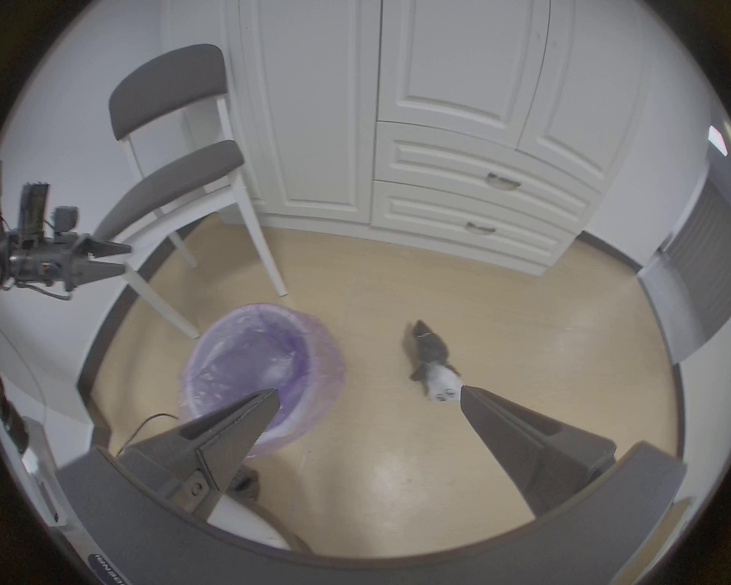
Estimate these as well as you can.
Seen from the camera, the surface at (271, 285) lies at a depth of 660 mm.
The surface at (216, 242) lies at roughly 806 mm from the camera.
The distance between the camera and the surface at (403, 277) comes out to 697 mm.
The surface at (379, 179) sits 578 mm from the camera.
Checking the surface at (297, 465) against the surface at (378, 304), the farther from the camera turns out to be the surface at (378, 304).
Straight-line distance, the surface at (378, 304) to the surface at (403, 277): 151 mm.
